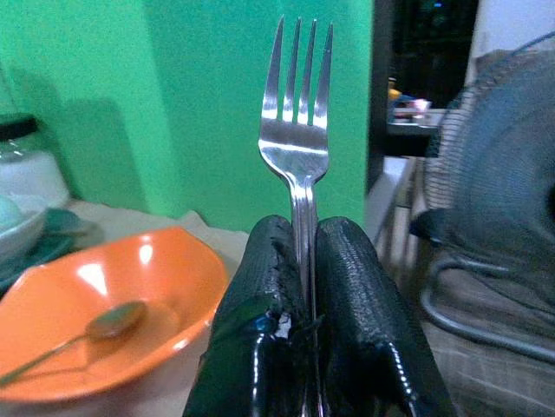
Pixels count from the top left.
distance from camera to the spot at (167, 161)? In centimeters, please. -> That's 45.9 centimeters.
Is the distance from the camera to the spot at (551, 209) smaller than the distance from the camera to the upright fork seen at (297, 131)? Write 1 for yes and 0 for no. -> 0
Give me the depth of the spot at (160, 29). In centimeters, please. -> Roughly 38.2 centimeters from the viewpoint.
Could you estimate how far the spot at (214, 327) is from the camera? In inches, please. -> Its depth is about 2.5 inches.
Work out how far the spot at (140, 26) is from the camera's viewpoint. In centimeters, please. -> That's 39.4 centimeters.
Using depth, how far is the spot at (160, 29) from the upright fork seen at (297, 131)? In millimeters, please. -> approx 335 millimeters
